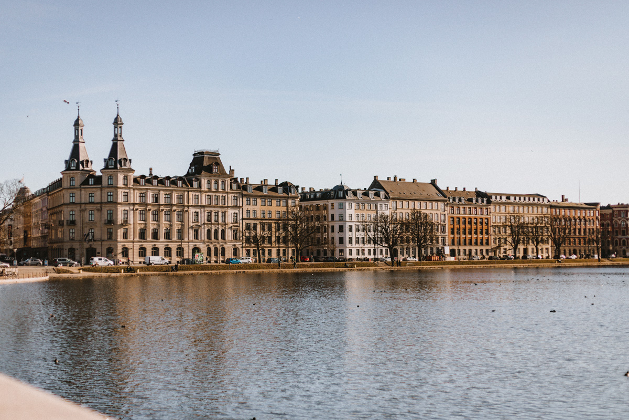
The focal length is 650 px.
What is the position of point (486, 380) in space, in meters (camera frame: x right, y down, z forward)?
(7.13, 7.04, 26.88)

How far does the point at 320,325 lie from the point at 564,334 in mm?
15325

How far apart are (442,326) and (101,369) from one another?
23.1 metres

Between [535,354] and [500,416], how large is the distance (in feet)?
39.1

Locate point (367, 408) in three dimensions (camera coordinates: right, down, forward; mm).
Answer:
(1835, 6912, 22625)

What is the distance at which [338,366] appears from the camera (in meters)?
29.8

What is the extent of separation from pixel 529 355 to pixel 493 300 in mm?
31445

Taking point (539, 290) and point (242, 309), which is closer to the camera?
point (242, 309)

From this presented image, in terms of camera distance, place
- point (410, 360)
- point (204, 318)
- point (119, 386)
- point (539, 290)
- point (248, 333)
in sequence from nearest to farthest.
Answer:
point (119, 386) → point (410, 360) → point (248, 333) → point (204, 318) → point (539, 290)

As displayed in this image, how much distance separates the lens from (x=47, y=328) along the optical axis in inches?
1642

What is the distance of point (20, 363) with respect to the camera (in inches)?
1180

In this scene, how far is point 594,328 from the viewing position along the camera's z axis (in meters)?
41.5

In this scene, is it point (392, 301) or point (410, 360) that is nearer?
point (410, 360)

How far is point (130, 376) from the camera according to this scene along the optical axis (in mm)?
27562

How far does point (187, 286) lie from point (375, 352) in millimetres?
49747

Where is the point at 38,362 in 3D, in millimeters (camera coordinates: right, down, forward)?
(-12894, 7101, 30281)

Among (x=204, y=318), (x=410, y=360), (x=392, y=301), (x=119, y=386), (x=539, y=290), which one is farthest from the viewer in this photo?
(x=539, y=290)

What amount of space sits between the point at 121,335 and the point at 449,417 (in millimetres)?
23630

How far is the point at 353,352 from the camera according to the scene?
33406 mm

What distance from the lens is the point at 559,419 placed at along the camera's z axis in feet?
69.3

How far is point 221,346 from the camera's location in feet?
114

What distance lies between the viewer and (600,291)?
74.9 m

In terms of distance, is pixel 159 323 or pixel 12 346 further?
pixel 159 323
